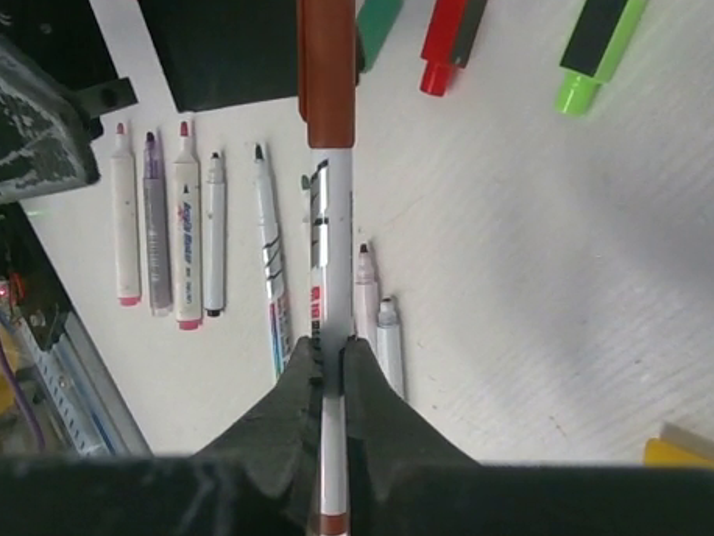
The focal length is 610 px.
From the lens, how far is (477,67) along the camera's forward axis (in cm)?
20.3

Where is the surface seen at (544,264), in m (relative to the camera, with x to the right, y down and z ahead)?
(0.061, -0.001, 0.200)

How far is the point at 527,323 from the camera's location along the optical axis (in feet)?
0.682

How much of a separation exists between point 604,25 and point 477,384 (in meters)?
0.126

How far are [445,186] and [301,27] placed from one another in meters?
0.097

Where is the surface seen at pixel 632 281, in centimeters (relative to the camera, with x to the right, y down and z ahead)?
(8.2, 0.4, 18.3)

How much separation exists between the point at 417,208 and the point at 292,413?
0.479 feet

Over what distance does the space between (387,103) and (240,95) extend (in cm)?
7.1

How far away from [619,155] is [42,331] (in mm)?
457

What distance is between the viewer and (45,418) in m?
0.548

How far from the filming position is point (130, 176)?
0.354 metres

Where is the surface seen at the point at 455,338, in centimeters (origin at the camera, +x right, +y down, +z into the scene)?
(3.7, 2.7, 22.8)

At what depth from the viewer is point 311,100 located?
0.139m

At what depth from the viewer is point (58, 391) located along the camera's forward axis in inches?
19.81

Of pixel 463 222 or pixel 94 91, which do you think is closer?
pixel 94 91

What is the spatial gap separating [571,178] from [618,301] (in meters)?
0.040

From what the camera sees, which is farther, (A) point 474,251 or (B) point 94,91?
(A) point 474,251

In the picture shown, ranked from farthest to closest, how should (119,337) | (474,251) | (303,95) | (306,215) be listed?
(119,337)
(306,215)
(474,251)
(303,95)

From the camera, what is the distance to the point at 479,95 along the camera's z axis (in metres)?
0.204

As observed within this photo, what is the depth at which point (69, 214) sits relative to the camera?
42.3cm

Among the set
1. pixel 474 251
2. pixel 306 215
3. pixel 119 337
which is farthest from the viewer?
pixel 119 337

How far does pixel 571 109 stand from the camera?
178mm
